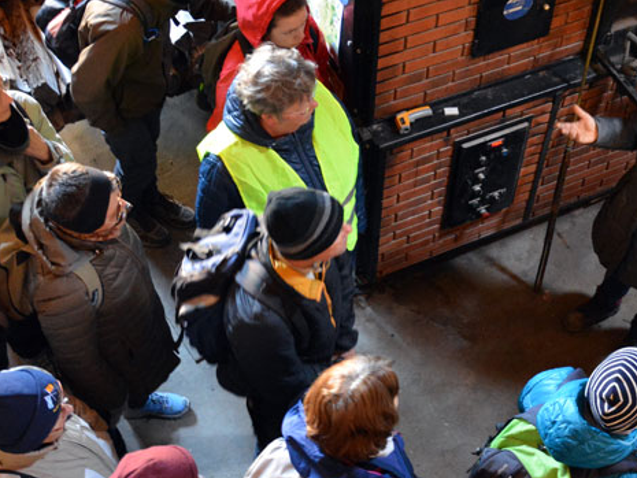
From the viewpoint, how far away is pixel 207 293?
11.1ft

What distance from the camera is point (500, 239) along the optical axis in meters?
5.32

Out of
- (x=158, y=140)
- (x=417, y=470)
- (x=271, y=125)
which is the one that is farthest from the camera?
(x=158, y=140)

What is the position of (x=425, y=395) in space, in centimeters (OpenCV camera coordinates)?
(54, 79, 465)

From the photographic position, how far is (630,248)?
427cm

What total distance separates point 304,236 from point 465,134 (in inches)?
69.6

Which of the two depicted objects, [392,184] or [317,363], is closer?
[317,363]

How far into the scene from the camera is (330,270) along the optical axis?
3.55m

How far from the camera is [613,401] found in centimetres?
282

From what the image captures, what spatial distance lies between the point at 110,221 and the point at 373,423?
121 cm

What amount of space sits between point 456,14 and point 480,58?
13.4 inches

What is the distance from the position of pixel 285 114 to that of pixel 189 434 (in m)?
1.85

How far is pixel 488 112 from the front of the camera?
436cm

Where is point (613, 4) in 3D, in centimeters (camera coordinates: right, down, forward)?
(141, -112, 427)

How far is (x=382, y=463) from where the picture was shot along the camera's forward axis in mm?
2956

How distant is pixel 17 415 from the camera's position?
289 centimetres

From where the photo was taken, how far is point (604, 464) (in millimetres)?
3044

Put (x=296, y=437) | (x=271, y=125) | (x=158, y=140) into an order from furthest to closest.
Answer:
(x=158, y=140) → (x=271, y=125) → (x=296, y=437)

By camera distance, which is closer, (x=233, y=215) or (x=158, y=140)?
(x=233, y=215)

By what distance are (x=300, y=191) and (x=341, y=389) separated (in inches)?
26.3

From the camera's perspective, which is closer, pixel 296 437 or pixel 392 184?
pixel 296 437

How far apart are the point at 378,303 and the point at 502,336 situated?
69cm

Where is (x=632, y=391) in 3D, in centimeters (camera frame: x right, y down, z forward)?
(98, 48, 281)
